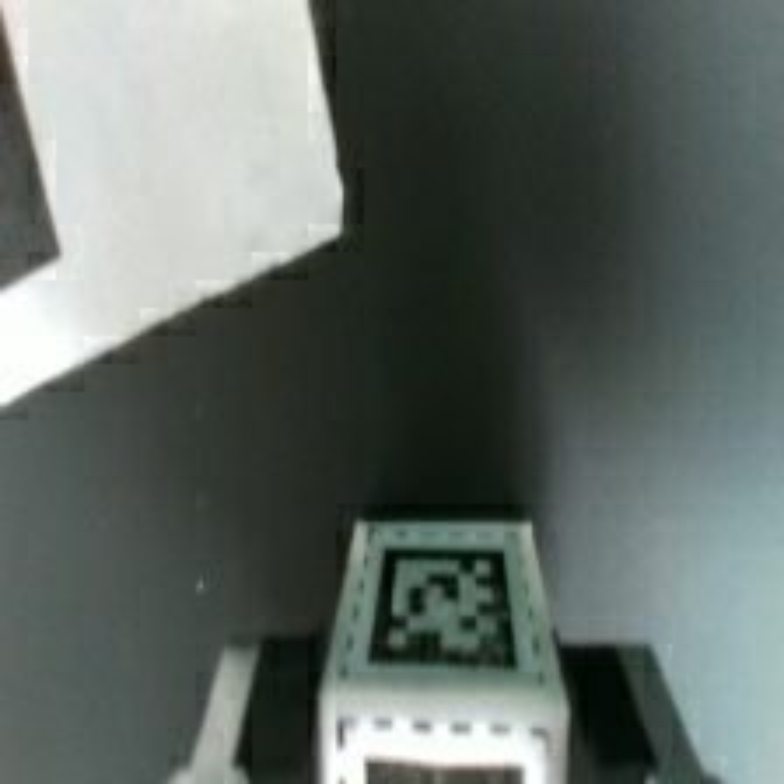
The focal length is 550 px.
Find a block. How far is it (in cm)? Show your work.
Pixel: (442, 663)
Endpoints: (330, 652), (554, 652)
Size in the image = 554 - 330 = 224 px
Real size ≈ 2.8 cm
Distance = focal length * real size / size in the image = 550 * 2.8 / 224 = 6.9 cm
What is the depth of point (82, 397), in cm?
10.2
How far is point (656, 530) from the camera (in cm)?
9.4
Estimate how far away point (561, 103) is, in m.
0.085
